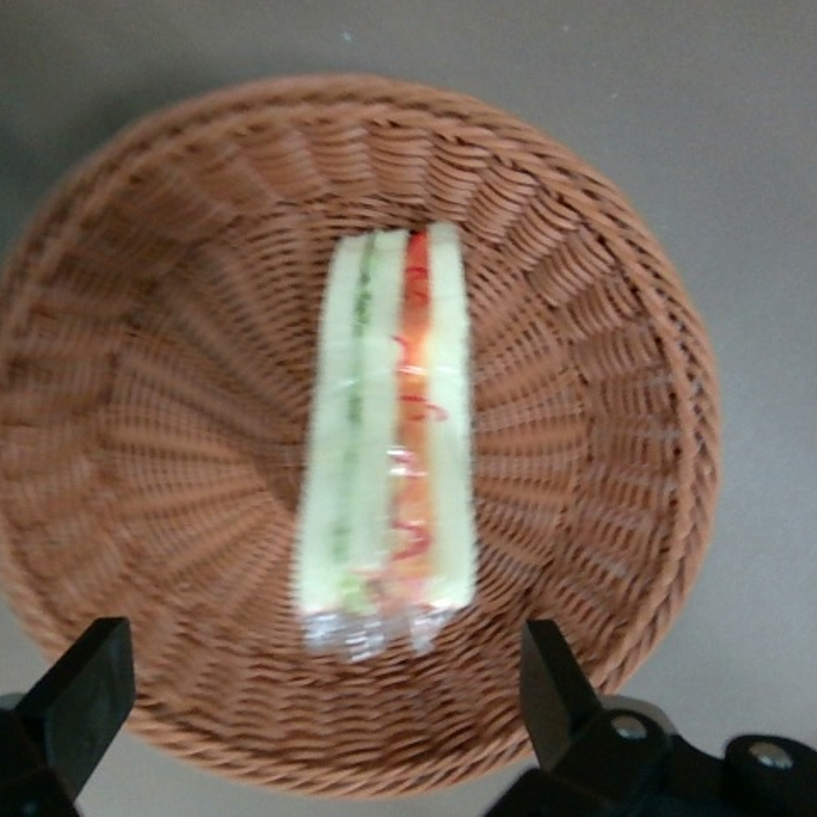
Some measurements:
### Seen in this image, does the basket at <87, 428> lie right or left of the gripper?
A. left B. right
A. left

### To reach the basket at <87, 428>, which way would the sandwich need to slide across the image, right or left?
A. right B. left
B. left

